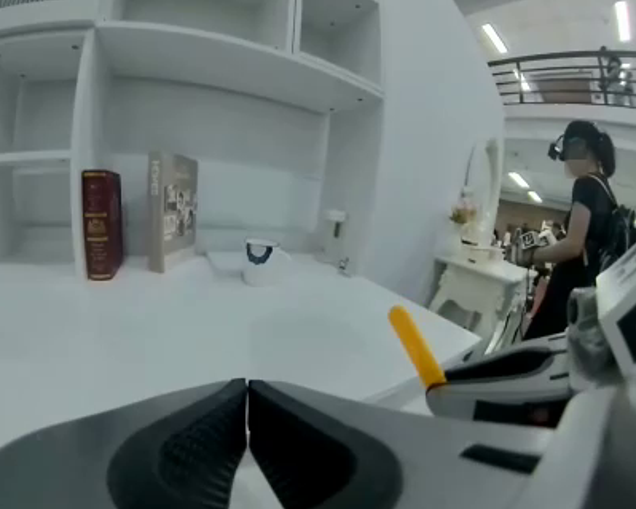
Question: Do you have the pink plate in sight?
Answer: No

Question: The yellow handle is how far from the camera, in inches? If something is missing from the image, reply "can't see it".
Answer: Around 7.5 inches

